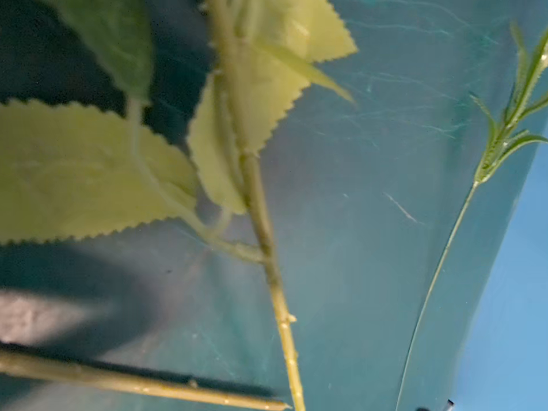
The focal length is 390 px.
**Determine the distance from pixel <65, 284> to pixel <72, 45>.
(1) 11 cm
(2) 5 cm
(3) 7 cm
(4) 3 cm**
(2) 5 cm

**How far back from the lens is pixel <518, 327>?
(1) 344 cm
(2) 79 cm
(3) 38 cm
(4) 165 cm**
(3) 38 cm

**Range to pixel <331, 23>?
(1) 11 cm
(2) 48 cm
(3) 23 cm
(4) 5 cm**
(1) 11 cm

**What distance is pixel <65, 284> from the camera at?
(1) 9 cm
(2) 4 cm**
(1) 9 cm

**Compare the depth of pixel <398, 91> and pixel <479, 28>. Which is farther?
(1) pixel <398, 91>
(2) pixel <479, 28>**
(2) pixel <479, 28>

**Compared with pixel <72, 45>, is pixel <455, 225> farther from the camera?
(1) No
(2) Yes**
(2) Yes

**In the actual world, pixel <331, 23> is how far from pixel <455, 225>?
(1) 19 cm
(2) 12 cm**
(1) 19 cm

